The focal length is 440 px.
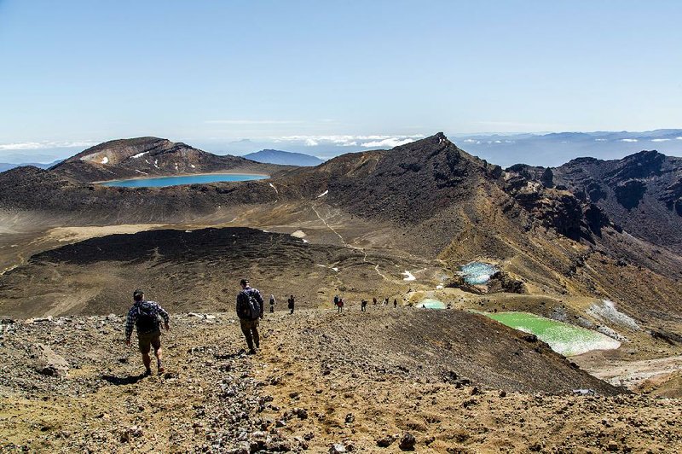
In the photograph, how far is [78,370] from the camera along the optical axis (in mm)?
12328

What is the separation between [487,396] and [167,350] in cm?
1011

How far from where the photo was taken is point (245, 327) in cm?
1388

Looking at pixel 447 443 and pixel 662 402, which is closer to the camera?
pixel 447 443

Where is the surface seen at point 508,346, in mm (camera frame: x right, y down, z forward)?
(9540, 6821, 25234)

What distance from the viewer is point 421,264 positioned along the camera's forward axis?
65.9 meters

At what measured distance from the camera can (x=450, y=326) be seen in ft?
82.3

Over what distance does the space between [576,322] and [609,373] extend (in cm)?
1048

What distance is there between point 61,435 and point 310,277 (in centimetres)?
5054

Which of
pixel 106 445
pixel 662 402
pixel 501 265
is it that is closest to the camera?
pixel 106 445

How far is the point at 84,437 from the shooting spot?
8.34m

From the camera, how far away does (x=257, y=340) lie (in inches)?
562

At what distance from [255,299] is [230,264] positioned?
50.6 meters

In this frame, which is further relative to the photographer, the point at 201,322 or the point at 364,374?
the point at 201,322

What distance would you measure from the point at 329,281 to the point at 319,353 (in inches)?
1681

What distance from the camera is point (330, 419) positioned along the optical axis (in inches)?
366

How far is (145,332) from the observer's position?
12047 millimetres

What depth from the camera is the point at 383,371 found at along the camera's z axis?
13.8 meters

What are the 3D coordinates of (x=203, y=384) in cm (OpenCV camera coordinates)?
(-342, 391, 1101)

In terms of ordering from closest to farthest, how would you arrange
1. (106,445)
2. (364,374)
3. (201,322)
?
1. (106,445)
2. (364,374)
3. (201,322)

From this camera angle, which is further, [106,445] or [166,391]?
[166,391]

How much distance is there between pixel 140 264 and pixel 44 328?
1987 inches

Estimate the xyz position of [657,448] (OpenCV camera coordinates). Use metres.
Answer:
(5.64, 3.94, 7.89)
